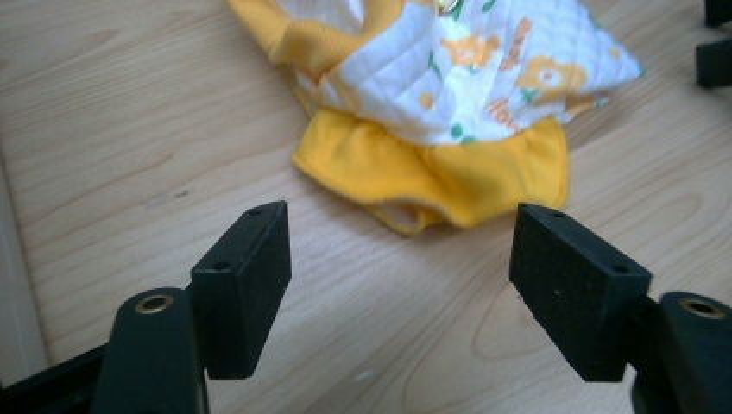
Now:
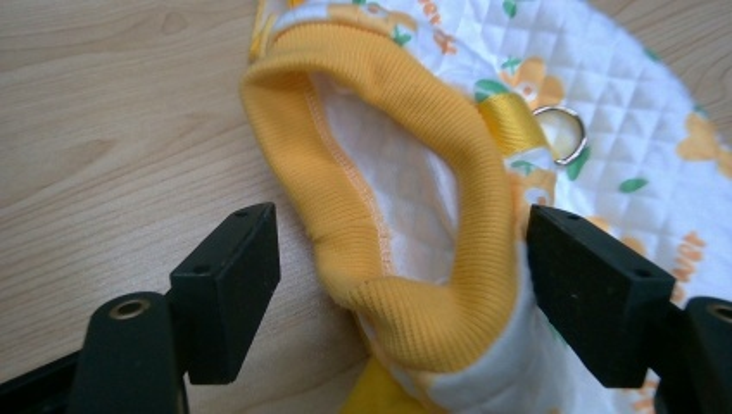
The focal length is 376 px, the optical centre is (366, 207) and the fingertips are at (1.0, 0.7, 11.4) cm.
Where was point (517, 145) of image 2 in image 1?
out of view
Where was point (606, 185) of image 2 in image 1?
[475, 11]
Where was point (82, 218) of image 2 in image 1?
[102, 71]
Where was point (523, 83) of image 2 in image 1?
out of view
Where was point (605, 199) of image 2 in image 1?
[475, 21]
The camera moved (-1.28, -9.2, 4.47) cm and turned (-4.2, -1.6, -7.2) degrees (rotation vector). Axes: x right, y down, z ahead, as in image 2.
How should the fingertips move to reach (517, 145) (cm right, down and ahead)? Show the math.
In image 1: out of view, so can't triangulate
Depth ≈ 11.3 cm
Right of the camera = (x − centre x) × depth ÷ focal length = (517 − 366) × 11.3 ÷ 376 = 4.5 cm
Down from the camera = (y − centre y) × depth ÷ focal length = (145 − 207) × 11.3 ÷ 376 = -1.9 cm
From the fingertips = (right, down, depth) − fingertips = (4.5, -1.9, 11.3) − (1.0, 0.7, 11.4) = (3.5, -2.6, -0.1) cm
Between the fingers? no
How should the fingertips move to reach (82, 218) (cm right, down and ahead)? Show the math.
In image 1: (102, 71)
Lens distortion: small
Without the rotation = (102, 71) rotated by (4.2, 1.6, 7.2) degrees = (130, 10)
Parallax in y = 10 − 218 = -208 px
Pixels from centre = 10 − 207 = -197 px
Depth = (focal length × move down − pixels from centre × move ahead) ÷ parallax = (376 × (-9.2) − (-197) × 4.47) ÷ (-208) = (-3459.2 − (-880.59)) ÷ (-208) = -2578.61 ÷ (-208) = 12.4 cm
Right of the camera = (x − centre x) × depth ÷ focal length = (82 − 366) × 12.4 ÷ 376 = -9.4 cm
Down from the camera = (y − centre y) × depth ÷ focal length = (218 − 207) × 12.4 ÷ 376 = 0.4 cm
From the fingertips = (right, down, depth) − fingertips = (-9.4, 0.4, 12.4) − (1.0, 0.7, 11.4) = (-10.4, -0.3, 1.0) cm
Between the fingers? no
